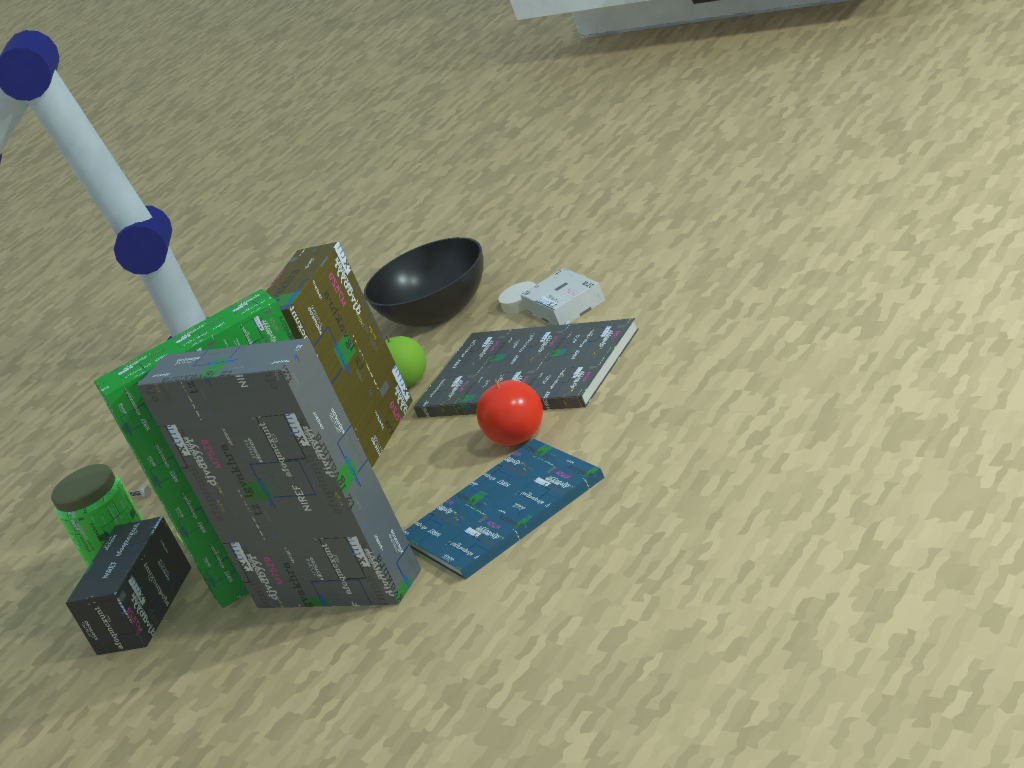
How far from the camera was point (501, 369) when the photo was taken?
2.23m

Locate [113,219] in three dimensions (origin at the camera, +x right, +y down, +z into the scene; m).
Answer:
(-0.527, -0.218, 2.504)

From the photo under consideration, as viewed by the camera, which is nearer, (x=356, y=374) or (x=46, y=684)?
(x=46, y=684)

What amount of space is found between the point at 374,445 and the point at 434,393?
4.16 inches

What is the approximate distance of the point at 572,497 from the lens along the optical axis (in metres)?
1.95

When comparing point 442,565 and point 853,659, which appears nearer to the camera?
point 853,659

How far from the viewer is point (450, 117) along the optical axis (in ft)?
10.12

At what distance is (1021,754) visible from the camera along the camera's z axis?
4.647 feet

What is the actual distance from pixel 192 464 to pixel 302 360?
0.19 metres

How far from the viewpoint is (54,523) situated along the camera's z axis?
2.35m

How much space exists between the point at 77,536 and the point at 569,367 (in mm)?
589

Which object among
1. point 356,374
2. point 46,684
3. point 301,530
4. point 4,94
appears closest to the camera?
point 301,530

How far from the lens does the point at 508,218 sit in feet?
8.66

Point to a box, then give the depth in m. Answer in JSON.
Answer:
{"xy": [129, 586], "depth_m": 2.008}

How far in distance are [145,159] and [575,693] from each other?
2.09 m

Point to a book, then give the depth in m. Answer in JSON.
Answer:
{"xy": [532, 361], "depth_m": 2.213}

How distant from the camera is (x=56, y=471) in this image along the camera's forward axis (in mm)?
2481

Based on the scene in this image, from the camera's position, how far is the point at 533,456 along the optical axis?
203.2 cm

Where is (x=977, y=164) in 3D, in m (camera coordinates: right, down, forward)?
(0.555, -0.262, 2.256)
